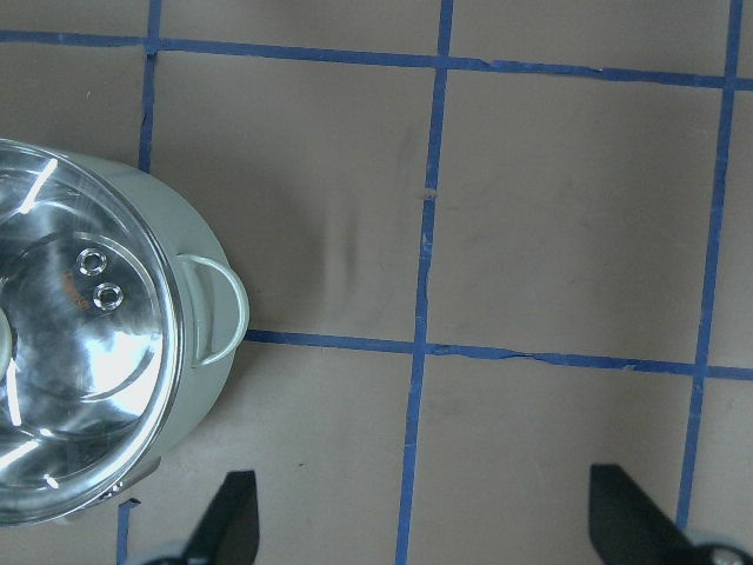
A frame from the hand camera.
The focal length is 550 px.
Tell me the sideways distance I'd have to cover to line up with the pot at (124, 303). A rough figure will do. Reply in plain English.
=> Best guess: 8 inches left.
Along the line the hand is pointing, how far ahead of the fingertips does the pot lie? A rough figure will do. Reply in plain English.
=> 11 inches forward.
